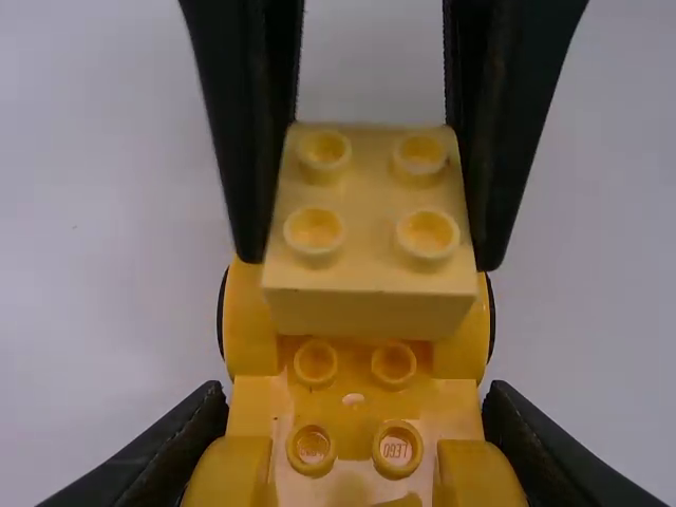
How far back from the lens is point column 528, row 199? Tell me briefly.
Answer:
14.1 centimetres, roughly.
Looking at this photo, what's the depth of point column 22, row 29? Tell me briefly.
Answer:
20.8 centimetres.
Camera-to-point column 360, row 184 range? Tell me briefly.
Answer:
Looks like 7.1 centimetres.
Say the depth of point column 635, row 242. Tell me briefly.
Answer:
Maybe 13.1 centimetres.
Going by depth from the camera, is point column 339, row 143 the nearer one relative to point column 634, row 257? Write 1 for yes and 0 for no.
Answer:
1
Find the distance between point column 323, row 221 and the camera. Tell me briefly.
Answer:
6.6 centimetres from the camera.
